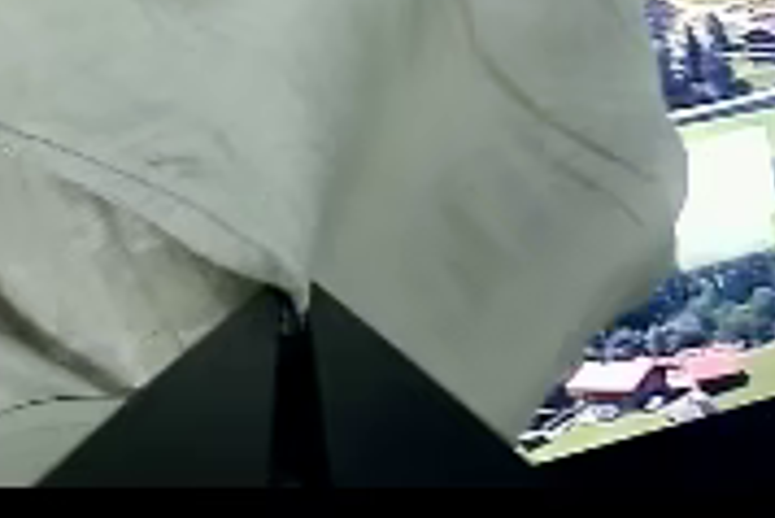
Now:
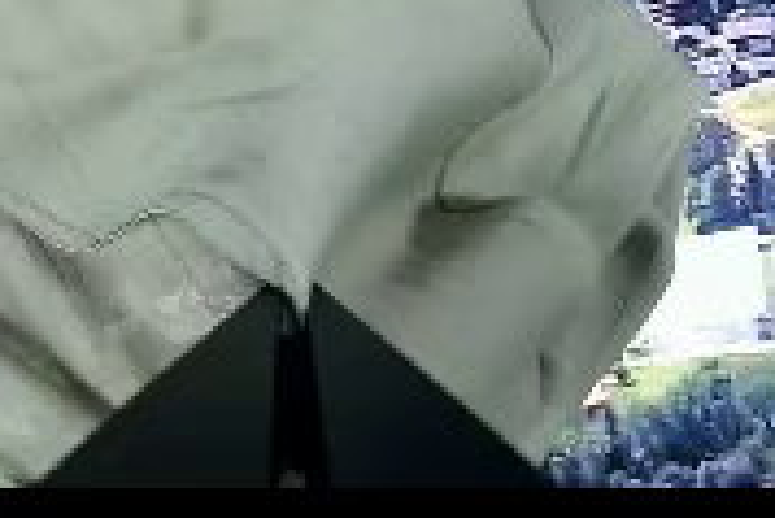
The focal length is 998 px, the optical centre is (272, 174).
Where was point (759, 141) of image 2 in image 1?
[698, 14]
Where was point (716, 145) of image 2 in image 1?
[655, 22]
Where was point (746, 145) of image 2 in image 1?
[684, 19]
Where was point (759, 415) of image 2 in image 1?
[706, 277]
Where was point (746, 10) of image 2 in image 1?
out of view
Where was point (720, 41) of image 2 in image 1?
out of view
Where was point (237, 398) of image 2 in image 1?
on the gripper
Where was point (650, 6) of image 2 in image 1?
out of view
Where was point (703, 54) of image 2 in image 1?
out of view
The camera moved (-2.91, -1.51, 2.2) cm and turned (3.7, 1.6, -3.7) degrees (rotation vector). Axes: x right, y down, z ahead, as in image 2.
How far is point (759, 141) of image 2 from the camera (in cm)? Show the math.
Same point in image 1: (698, 14)
Lens distortion: small
Corrected for the turn = (698, 14) rotated by (-3.7, -1.6, 3.7) degrees = (670, 107)
Parallax in x = 670 - 759 = -89 px
Pixels from centre = 670 - 272 = 398 px
Depth = (focal length · move right - pixels from centre · move ahead) / parallax = (998 · (-2.91) - 398 · 2.2) / (-89) = (-2904.18 - 875.6) / (-89) = -3779.78 / (-89) = 42.5 cm
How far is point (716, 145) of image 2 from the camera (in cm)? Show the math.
Same point in image 1: (655, 22)
Lens distortion: small
Corrected for the turn = (655, 22) rotated by (-3.7, -1.6, 3.7) degrees = (628, 112)
Parallax in x = 628 - 716 = -88 px
Pixels from centre = 628 - 272 = 356 px
Depth = (focal length · move right - pixels from centre · move ahead) / parallax = (998 · (-2.91) - 356 · 2.2) / (-88) = (-2904.18 - 783.2) / (-88) = -3687.38 / (-88) = 41.9 cm
